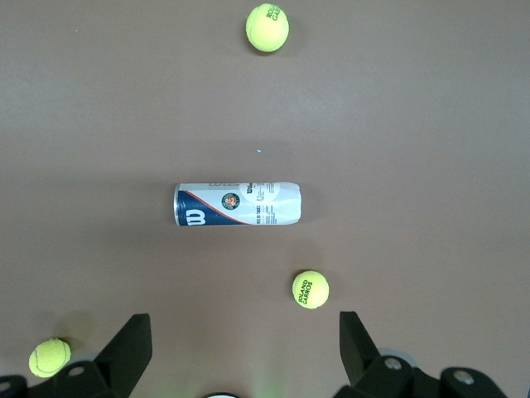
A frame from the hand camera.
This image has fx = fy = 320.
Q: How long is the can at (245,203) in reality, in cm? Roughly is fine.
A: 21 centimeters
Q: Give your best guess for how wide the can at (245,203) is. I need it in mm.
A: 68 millimeters
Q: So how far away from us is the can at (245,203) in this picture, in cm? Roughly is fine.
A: 53 centimeters
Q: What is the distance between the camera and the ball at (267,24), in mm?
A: 489 millimeters
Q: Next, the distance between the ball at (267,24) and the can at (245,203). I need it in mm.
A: 281 millimeters
